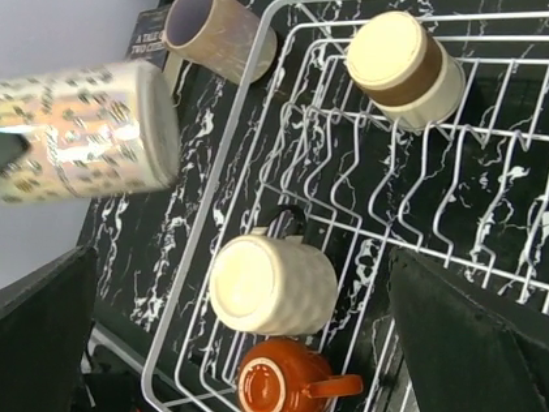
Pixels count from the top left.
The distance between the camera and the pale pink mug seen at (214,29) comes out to 56 centimetres.
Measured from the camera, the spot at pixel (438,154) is 47 centimetres away.
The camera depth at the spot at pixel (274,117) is 61 centimetres.
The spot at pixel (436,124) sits 42 centimetres from the camera.
